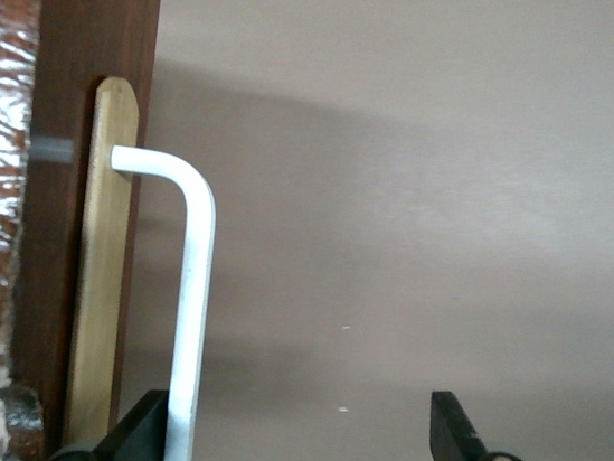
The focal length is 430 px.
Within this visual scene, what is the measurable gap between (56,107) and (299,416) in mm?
236

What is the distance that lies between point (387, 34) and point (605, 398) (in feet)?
0.958

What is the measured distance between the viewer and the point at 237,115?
28.6 centimetres

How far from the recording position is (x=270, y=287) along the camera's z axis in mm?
284

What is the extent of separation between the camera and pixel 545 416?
0.933 ft

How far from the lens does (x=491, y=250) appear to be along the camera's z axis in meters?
0.286

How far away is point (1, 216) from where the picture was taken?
102mm

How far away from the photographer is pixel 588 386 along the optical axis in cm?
28.5

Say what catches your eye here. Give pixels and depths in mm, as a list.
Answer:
- handle [194, 313]: 134 mm

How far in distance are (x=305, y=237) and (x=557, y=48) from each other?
21.4 centimetres

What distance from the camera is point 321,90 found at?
286mm

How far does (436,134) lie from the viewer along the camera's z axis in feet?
0.942

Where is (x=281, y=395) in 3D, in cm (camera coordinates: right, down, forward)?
(-1.7, 10.9, 28.3)

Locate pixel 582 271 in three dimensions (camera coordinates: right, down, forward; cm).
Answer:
(19.0, 2.8, 28.7)

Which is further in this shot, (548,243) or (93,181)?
(548,243)

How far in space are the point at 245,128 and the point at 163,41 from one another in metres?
0.075

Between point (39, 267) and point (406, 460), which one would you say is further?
point (406, 460)

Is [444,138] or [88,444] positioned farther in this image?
[444,138]
